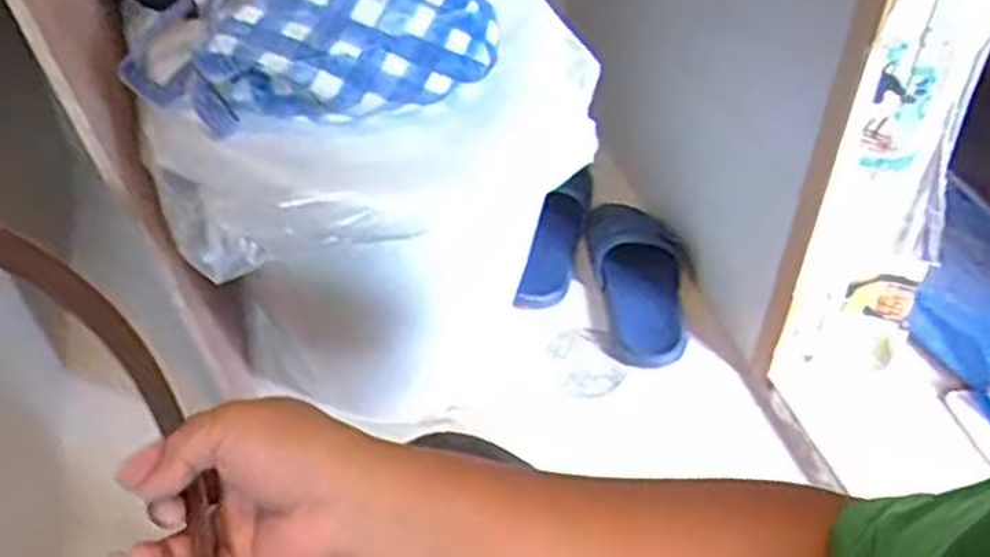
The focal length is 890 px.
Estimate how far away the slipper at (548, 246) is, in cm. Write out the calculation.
Opposite edges: (583, 168), (540, 309)
Physical span across the line of sight ≈ 19.6 cm
Span in the image = √((583 - 540)² + (309 - 168)²) = 147 px
Distance = focal length · physical span / span in the image = 890 · 19.6 / 147 = 118.7 cm
